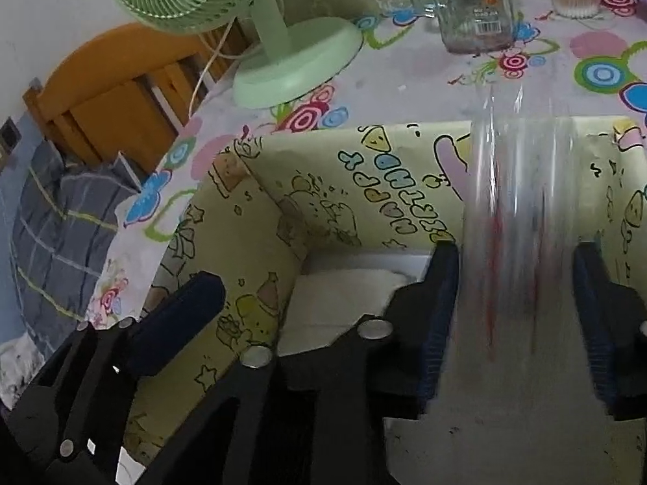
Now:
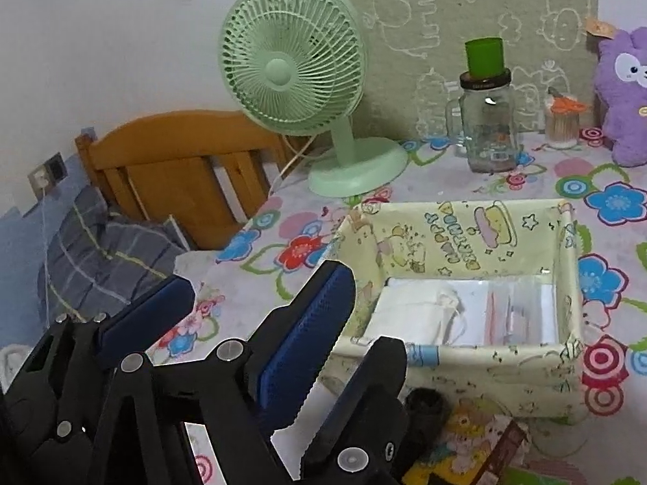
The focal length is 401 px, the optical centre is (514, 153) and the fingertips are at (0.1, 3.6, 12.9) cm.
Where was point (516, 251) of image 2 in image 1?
[516, 211]
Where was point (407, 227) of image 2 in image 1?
[314, 177]
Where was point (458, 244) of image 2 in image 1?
[410, 203]
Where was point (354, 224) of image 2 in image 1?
[224, 182]
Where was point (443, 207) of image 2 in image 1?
[371, 139]
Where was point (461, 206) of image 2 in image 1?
[405, 134]
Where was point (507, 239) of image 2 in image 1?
[500, 191]
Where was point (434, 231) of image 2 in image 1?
[361, 184]
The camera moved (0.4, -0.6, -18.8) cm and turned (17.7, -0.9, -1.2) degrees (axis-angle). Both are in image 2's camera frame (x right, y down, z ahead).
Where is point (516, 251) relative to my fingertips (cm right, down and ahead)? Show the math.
Same point in image 1: (516, 211)
Lens distortion: small
Without the rotation = (516, 211) rotated by (-17.7, 0.9, 1.2) degrees = (520, 348)
Parallax in y = 348 - 251 = 97 px
Pixels from centre = 348 - 153 = 195 px
Depth = (focal length · move down - pixels from centre · move ahead) / parallax = (401 · (-0.6) - 195 · (-18.8)) / 97 = (-240.6 - (-3666)) / 97 = 3425.4 / 97 = 35.3 cm
Right of the camera ≈ 0.2 cm
Down from the camera ≈ 8.8 cm
From the fingertips = (right, down, depth) - fingertips = (0.2, 8.8, 35.3) - (0.1, 3.6, 12.9) = (0.1, 5.2, 22.4) cm
Between the fingers? no
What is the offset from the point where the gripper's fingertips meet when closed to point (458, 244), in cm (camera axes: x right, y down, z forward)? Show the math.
Same point in image 1: (410, 203)
Lens distortion: small
Without the rotation = (410, 203) rotated by (-17.7, 0.9, 1.2) degrees = (405, 335)
Parallax in y = 335 - 244 = 91 px
Pixels from centre = 335 - 153 = 182 px
Depth = (focal length · move down - pixels from centre · move ahead) / parallax = (401 · (-0.6) - 182 · (-18.8)) / 91 = (-240.6 - (-3421.6)) / 91 = 3181 / 91 = 35.0 cm
Right of the camera ≈ -5.0 cm
Down from the camera ≈ 8.1 cm
From the fingertips = (right, down, depth) - fingertips = (-5.0, 8.1, 35.0) - (0.1, 3.6, 12.9) = (-5.1, 4.5, 22.1) cm
Between the fingers? no
